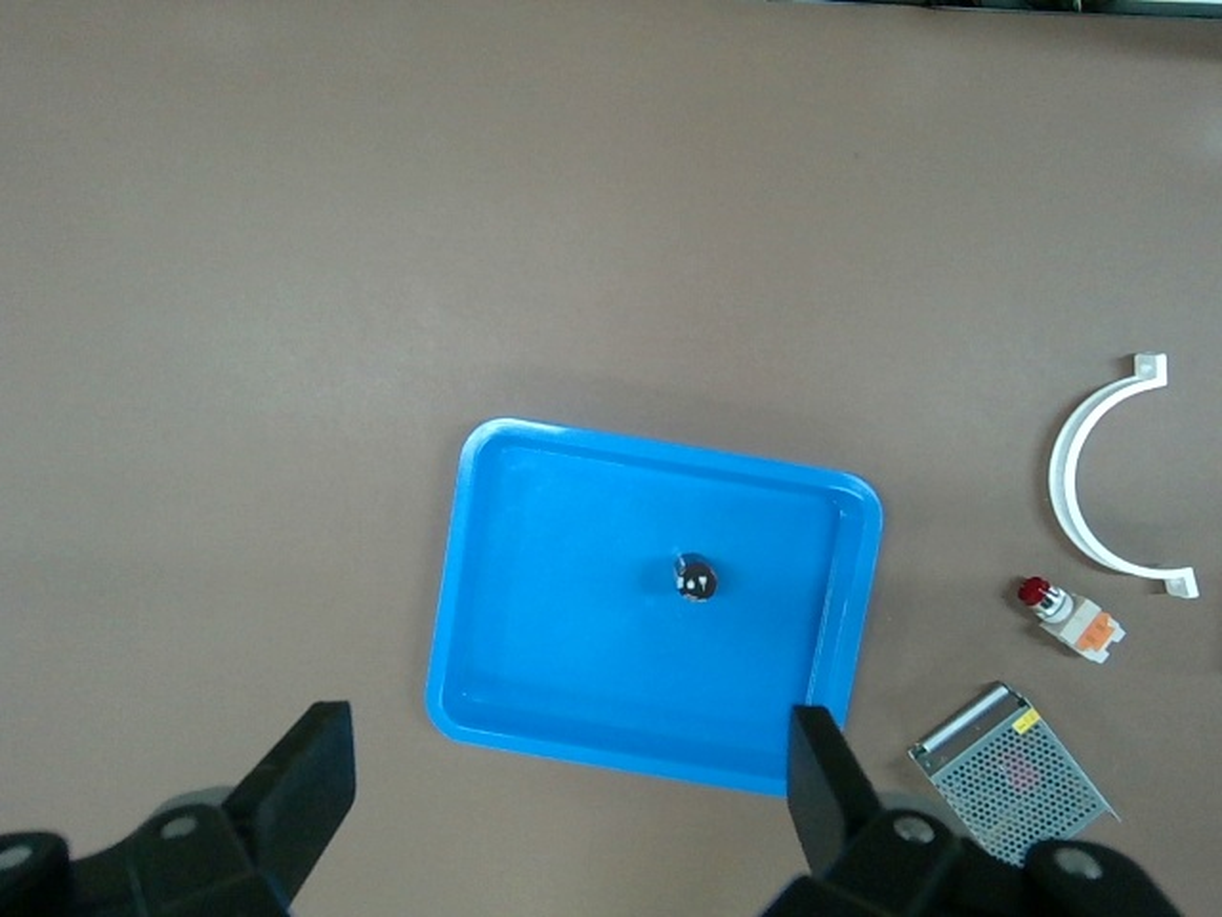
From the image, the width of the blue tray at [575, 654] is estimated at 33.2 cm.
